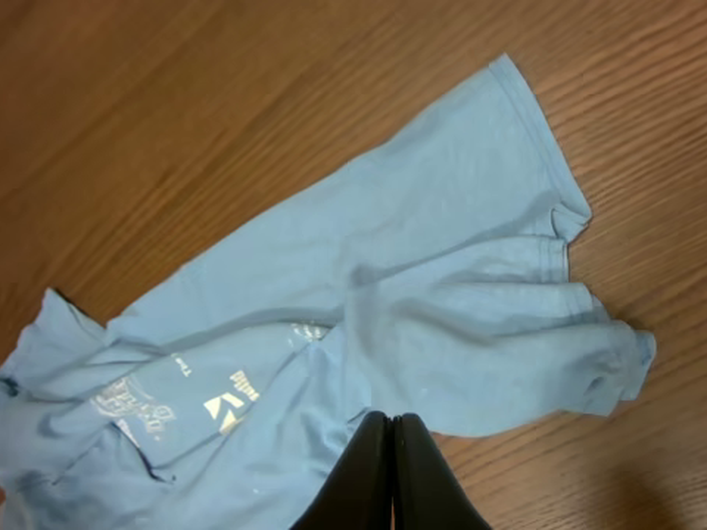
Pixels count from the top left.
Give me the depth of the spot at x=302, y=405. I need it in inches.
15.7 inches.
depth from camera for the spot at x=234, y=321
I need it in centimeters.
41.5 centimeters.
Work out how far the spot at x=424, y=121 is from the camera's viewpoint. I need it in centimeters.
36.5 centimeters.
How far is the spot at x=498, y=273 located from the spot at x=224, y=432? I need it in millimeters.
283 millimeters.
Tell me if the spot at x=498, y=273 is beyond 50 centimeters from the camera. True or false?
False.
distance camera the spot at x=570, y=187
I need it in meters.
0.325 meters.
